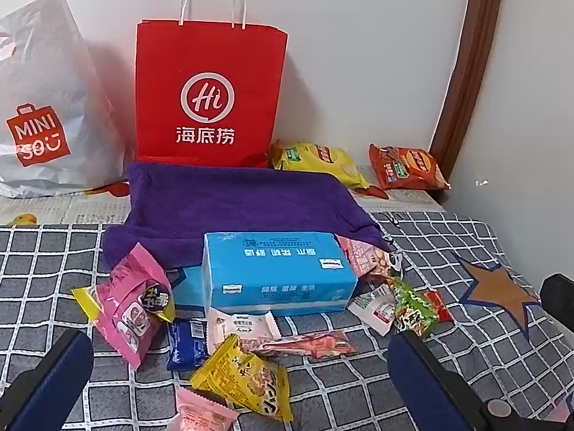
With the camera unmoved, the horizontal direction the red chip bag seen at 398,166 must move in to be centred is left.
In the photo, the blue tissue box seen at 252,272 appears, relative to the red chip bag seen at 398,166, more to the left.
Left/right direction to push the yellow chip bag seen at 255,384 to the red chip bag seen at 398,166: right.
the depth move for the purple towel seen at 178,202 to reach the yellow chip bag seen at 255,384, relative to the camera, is closer
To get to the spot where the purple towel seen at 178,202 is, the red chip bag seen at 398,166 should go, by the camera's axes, 43.3 cm to the left, 9.7 cm down and 16.8 cm back.
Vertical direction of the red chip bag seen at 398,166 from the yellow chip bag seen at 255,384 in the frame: up
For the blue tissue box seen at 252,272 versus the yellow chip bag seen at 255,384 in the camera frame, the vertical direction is up.
